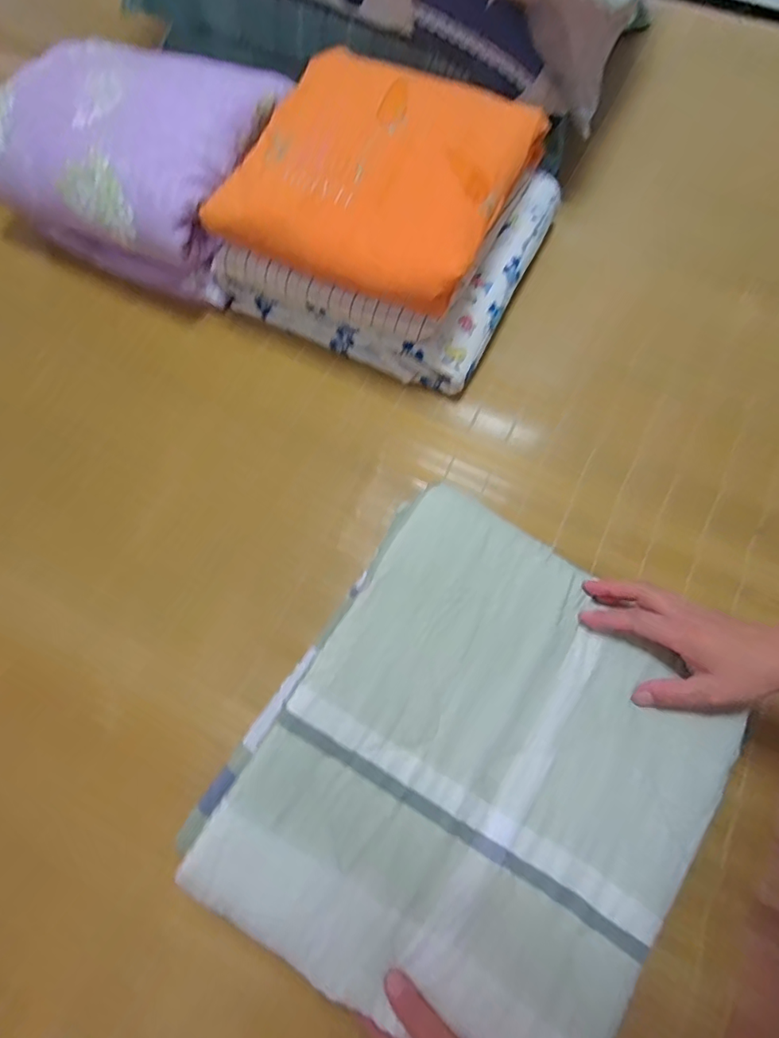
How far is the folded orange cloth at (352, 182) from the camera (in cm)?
59.2
